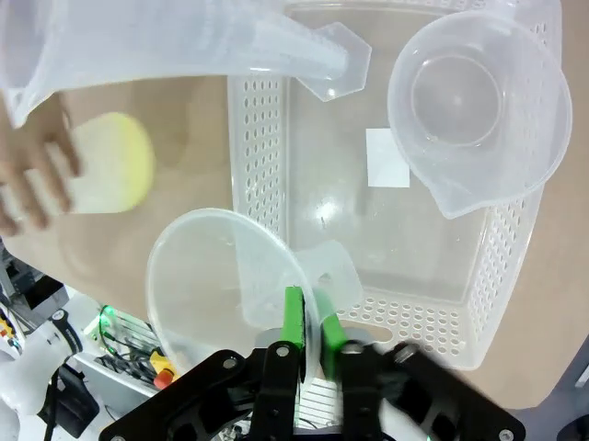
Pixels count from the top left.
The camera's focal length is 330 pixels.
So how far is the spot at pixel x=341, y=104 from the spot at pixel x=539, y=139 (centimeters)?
16.0 centimetres.
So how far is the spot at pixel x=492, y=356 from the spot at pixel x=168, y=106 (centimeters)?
44.6 centimetres.
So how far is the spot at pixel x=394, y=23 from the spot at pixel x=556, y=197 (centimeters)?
20.3 centimetres.
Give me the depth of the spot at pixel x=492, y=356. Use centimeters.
30.6 centimetres.
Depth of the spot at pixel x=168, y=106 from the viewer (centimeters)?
32.0 centimetres.
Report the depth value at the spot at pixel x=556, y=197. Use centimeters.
22.7 centimetres.
